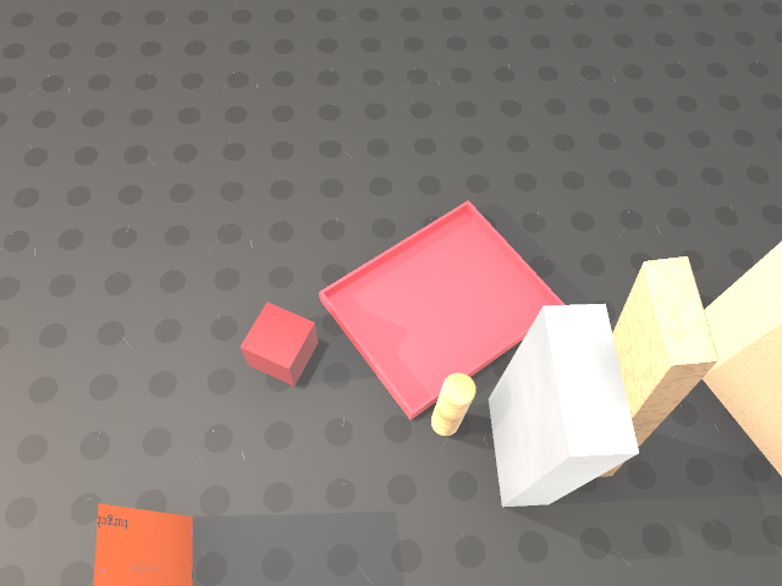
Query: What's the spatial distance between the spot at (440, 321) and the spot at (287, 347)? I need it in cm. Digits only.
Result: 11.7
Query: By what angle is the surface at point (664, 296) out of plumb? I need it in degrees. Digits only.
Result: 79
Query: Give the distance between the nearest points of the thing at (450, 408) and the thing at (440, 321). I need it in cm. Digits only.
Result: 0.5
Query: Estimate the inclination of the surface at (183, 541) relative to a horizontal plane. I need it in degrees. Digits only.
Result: 71
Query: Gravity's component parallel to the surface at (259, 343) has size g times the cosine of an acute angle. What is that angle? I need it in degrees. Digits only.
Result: 90
